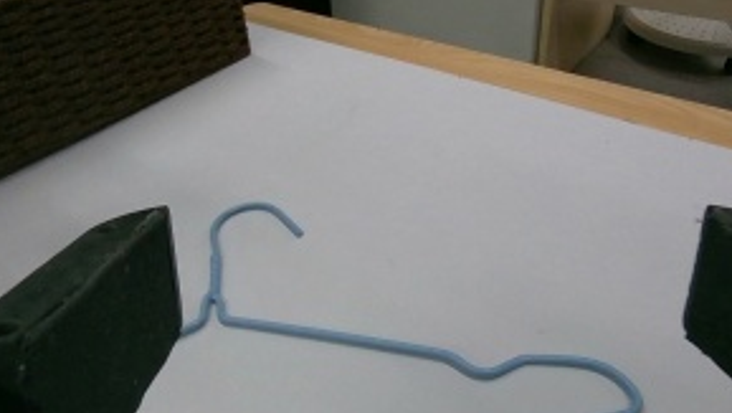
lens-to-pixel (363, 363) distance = 0.278m
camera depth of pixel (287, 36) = 0.614m
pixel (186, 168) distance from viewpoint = 0.429m
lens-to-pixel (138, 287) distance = 0.080m
